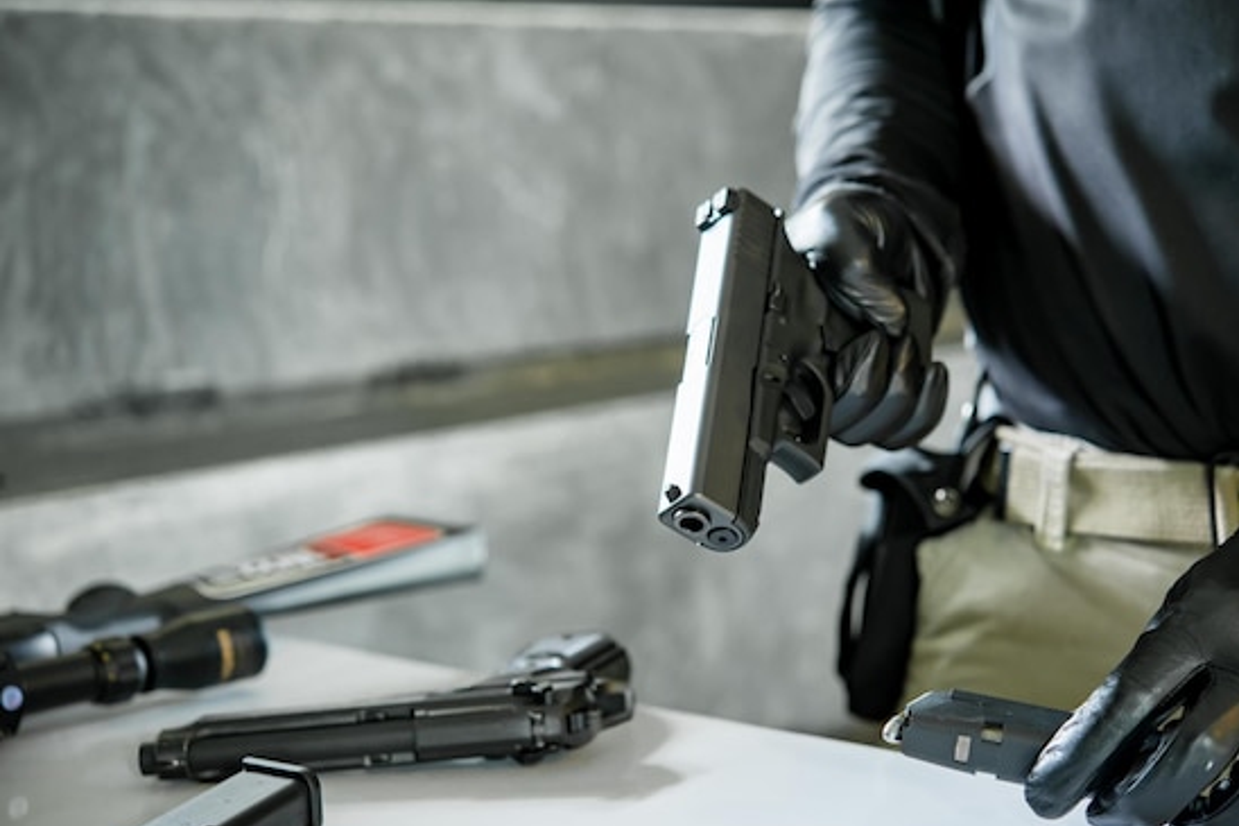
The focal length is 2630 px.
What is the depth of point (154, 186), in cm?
198.0
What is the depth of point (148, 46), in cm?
197.0
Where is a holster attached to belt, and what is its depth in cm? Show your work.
Pixel: (891, 562)
Edges: (851, 711), (980, 424)
Size in pixels = √((980 - 851)² + (711 - 424)²) = 315 px
Real size ≈ 20.0 cm
Distance = focal length × real size / size in pixels = 2630 × 20.0 / 315 = 167.0 cm
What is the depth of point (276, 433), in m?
2.121
